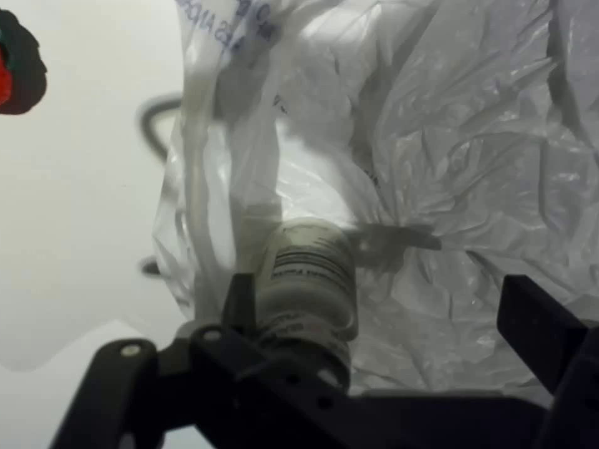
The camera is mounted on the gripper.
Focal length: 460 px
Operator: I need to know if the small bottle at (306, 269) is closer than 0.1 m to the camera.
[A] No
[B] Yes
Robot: A
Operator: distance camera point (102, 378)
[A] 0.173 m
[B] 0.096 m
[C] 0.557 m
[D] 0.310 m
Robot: B
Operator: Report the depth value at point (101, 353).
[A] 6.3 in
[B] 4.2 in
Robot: B
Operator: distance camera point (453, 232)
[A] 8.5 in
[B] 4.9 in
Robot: A
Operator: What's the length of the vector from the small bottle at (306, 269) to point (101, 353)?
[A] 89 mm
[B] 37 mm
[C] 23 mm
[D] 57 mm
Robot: A
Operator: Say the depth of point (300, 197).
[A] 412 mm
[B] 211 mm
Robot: B
